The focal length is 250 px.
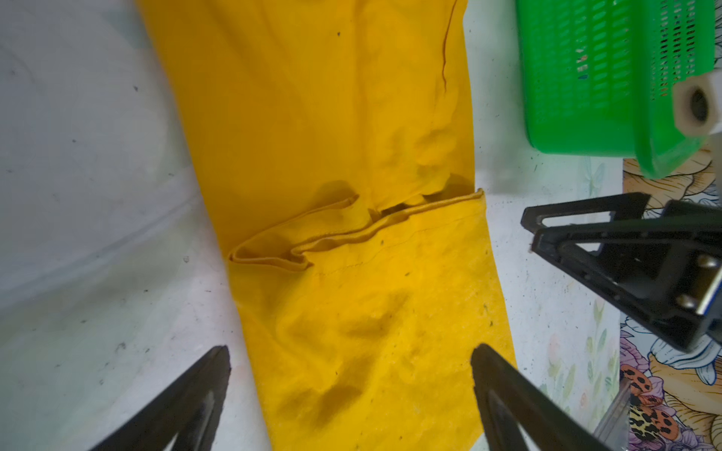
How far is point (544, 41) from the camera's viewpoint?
24.3cm

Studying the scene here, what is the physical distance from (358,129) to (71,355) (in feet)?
0.547

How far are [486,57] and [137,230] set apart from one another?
30.0cm

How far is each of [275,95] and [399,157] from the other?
8.7 centimetres

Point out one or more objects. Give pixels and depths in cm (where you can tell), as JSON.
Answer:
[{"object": "hem", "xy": [352, 234], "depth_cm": 14.8}, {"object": "green mesh basket", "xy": [586, 78]}]

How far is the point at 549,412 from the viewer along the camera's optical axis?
63 millimetres

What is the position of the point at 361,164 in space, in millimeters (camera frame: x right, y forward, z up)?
(6, 159, 31)

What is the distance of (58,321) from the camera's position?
0.101 meters

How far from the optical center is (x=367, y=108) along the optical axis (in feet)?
0.532

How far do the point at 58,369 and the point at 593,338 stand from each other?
25.15 inches

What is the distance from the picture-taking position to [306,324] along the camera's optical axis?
138mm

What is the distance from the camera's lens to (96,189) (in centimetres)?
10.5

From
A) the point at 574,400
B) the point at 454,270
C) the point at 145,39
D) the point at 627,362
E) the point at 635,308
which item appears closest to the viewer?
the point at 145,39

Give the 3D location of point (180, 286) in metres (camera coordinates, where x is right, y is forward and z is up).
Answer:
(-0.082, 0.122, -0.031)

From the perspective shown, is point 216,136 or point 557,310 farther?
point 557,310

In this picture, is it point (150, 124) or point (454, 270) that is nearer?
point (150, 124)

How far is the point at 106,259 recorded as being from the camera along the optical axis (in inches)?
4.25

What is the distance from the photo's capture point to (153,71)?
11.4 centimetres
